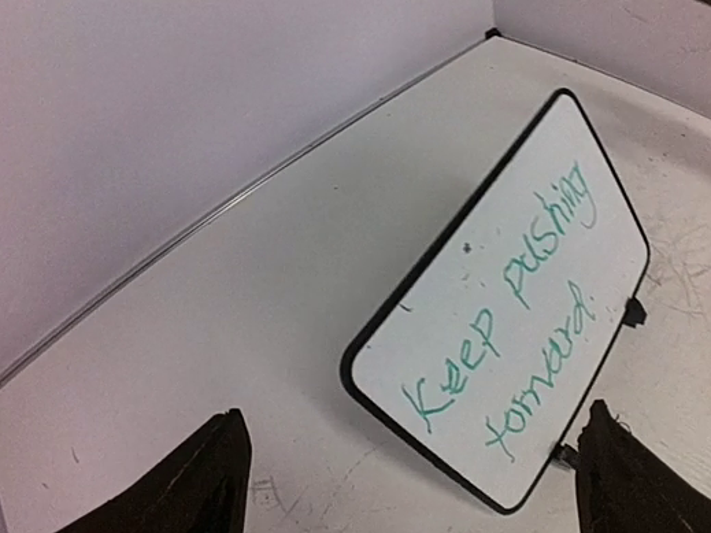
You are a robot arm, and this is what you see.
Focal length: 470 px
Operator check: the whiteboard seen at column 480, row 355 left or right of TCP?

Right, no doubt.

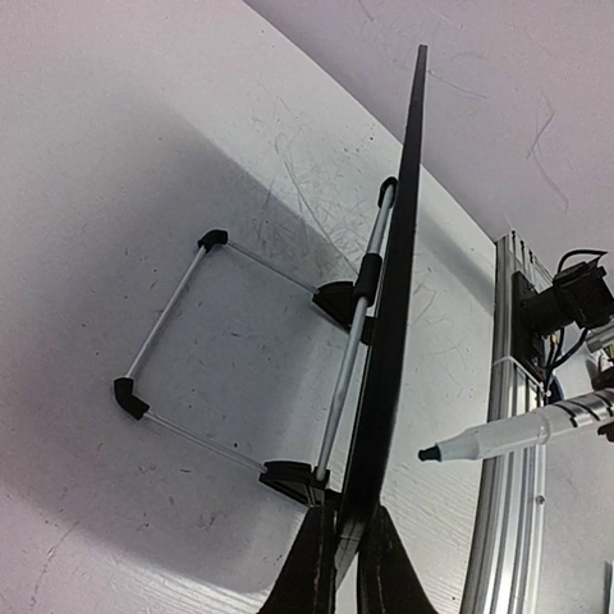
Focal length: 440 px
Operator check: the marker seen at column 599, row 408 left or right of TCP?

Right, no doubt.

